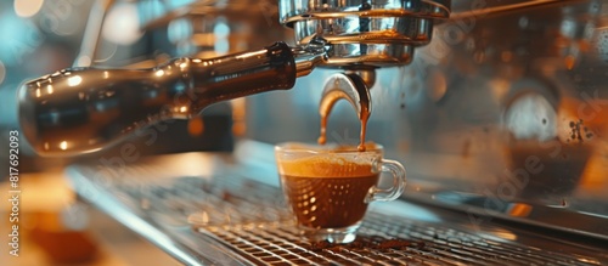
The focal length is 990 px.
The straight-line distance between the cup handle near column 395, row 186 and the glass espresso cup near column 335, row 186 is 39mm.
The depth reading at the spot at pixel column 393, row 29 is 564mm.
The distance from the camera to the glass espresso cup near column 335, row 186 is 614mm.
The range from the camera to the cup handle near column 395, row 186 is 601mm.
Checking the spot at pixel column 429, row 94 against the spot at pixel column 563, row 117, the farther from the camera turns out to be the spot at pixel column 429, row 94.
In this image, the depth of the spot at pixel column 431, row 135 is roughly 720mm.
